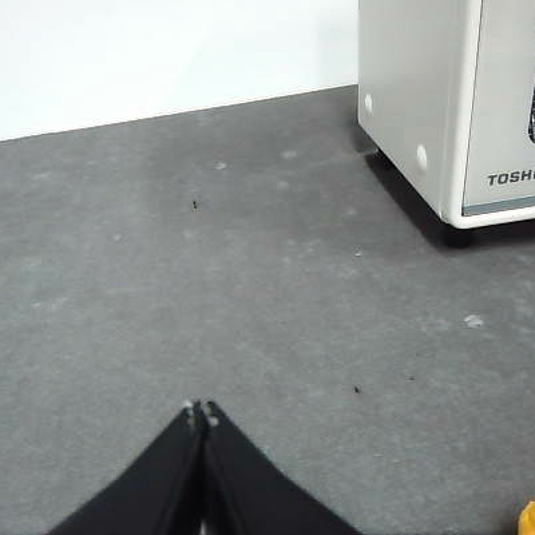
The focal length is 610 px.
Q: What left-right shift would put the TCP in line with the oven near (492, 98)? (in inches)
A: 6.1 in to the right
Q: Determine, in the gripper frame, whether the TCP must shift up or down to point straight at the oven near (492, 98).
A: up
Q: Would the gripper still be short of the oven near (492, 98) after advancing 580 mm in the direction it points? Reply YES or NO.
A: NO
